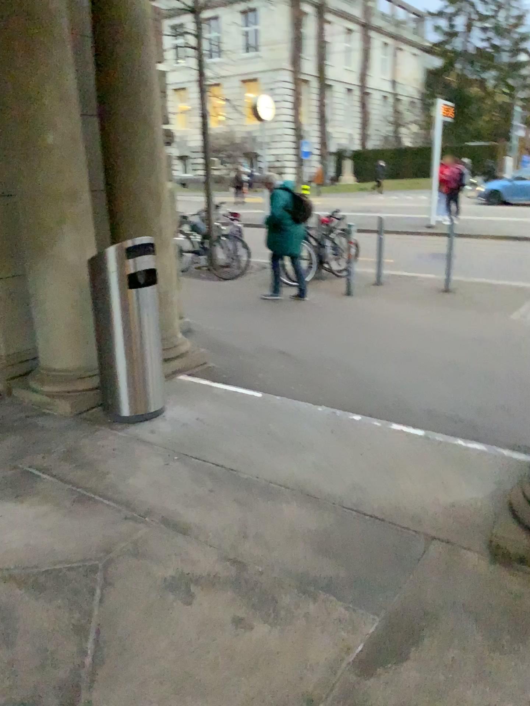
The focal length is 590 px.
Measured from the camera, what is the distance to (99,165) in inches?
159

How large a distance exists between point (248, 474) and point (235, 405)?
86 cm

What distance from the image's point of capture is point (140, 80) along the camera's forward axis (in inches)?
142

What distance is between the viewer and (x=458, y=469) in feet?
9.06

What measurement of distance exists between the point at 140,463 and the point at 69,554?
0.72 meters

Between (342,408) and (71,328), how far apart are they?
1.80m

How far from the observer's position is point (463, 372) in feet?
14.9

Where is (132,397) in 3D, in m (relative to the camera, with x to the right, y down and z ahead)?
(-0.76, 0.30, 3.39)

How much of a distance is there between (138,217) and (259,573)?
259 centimetres

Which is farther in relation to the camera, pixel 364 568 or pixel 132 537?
pixel 132 537

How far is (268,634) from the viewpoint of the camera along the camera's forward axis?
180cm

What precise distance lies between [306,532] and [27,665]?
41.6 inches

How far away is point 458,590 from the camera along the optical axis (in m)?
1.95

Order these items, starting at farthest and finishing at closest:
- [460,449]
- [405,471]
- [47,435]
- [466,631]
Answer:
[47,435] > [460,449] > [405,471] > [466,631]

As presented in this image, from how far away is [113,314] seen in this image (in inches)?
127

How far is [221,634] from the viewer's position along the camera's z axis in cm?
180

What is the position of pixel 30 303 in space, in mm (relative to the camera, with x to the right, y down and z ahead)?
(-1428, -256, 3582)

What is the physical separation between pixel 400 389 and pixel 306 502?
1926mm

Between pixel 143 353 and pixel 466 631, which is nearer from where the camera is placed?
pixel 466 631

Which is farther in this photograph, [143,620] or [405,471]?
[405,471]

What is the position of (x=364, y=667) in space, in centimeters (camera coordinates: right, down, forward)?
(29, 92, 168)

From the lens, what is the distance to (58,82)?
3.19 m

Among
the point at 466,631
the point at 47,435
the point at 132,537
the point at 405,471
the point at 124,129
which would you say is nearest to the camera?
the point at 466,631
